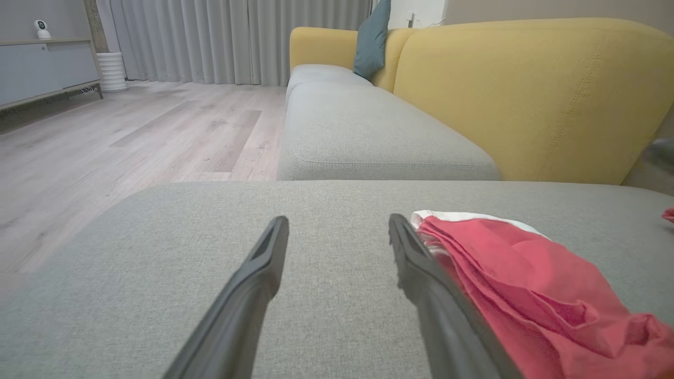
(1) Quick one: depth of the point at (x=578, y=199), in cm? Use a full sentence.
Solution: Looking through the camera, the point at (x=578, y=199) is about 40.2cm away.
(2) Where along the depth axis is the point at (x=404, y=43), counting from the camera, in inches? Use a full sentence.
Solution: The estimated depth of the point at (x=404, y=43) from the camera is 56.0in.
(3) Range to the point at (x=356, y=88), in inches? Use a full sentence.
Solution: Relative to the camera, the point at (x=356, y=88) sits at a depth of 49.8in.
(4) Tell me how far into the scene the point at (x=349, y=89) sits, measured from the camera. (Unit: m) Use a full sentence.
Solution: From the lens, the point at (x=349, y=89) is about 1.213m away.
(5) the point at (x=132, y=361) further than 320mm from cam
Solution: Nope
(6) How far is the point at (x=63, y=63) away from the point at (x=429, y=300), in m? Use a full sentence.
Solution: distance from the point at (x=63, y=63) to the point at (x=429, y=300) is roughly 2.916m
